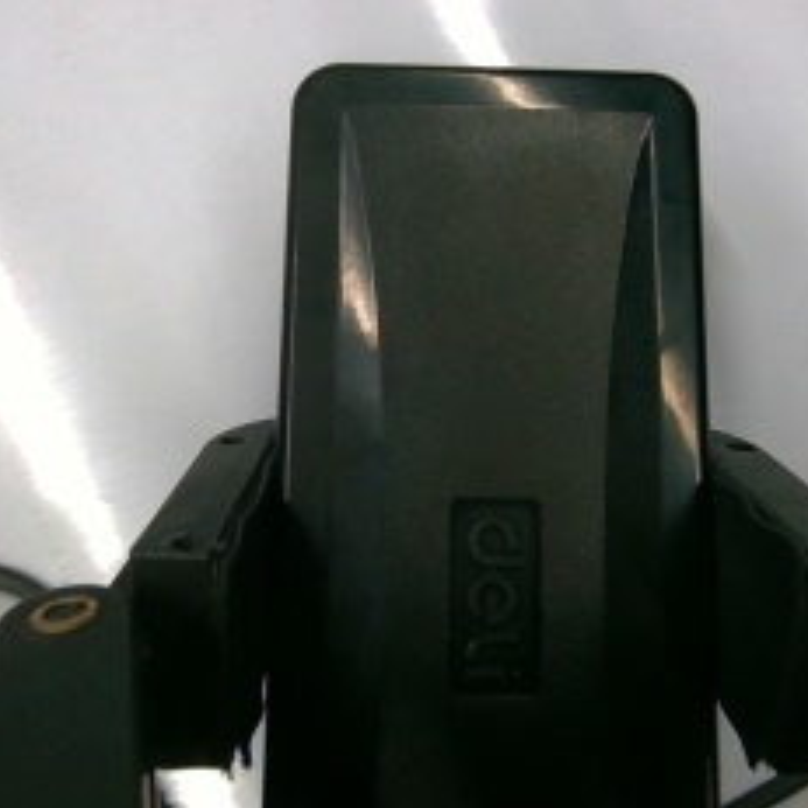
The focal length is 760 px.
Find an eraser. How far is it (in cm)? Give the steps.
Location: (491, 435)
Edge pixels: (281, 451), (708, 451)
Apparent size = 708 - 281 = 427 px
Actual size: about 4.2 cm
Depth = focal length * actual size / apparent size = 760 * 4.2 / 427 = 7.5 cm
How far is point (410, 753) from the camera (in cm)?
6.9
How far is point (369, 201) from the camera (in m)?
0.080
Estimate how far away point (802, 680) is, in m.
0.064
